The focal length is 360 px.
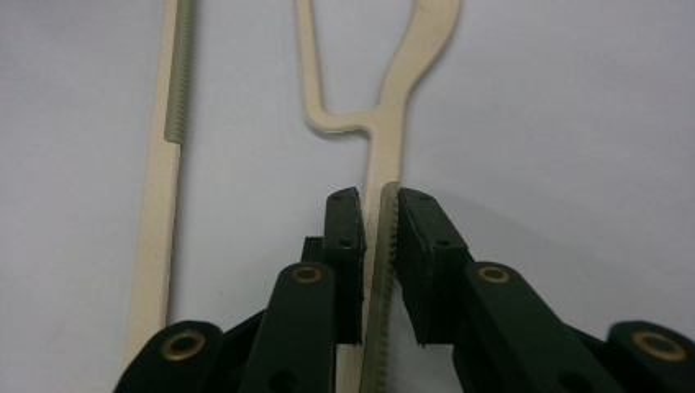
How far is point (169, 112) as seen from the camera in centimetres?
13.5

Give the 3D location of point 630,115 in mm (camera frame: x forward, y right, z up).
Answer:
(120, 96, 27)

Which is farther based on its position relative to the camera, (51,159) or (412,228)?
(51,159)

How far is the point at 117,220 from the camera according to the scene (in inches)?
4.85

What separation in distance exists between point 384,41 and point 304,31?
0.108 feet

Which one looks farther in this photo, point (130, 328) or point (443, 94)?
point (443, 94)

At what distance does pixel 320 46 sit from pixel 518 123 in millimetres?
81

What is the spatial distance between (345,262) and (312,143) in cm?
6.4

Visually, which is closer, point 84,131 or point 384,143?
point 384,143

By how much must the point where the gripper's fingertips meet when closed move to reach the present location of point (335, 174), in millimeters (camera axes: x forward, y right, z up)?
(6, -13, 14)

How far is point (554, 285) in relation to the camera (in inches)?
4.05

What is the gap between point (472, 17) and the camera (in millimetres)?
142

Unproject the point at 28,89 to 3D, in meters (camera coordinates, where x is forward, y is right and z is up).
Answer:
(0.150, -0.135, 0.045)

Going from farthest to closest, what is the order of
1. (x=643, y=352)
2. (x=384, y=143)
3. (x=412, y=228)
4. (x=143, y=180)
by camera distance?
(x=143, y=180)
(x=384, y=143)
(x=412, y=228)
(x=643, y=352)

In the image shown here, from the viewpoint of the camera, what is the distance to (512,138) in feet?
0.398

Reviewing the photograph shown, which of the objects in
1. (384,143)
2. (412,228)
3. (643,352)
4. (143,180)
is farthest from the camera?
(143,180)

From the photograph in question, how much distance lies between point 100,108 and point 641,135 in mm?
199

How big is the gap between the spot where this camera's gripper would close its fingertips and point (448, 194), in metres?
0.026

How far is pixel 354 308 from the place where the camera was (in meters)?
0.075

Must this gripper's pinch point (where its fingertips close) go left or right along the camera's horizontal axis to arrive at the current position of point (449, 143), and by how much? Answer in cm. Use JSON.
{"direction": "right", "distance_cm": 2.7}

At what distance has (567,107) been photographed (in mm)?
123

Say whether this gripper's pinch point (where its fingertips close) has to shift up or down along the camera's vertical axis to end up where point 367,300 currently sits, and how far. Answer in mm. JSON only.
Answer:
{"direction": "down", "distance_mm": 19}

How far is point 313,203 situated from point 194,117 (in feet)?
0.201

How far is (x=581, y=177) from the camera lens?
4.48 inches

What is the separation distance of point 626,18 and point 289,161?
139mm

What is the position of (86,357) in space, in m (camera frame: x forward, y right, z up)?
(0.107, -0.079, -0.049)

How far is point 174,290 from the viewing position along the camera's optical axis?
9.4cm
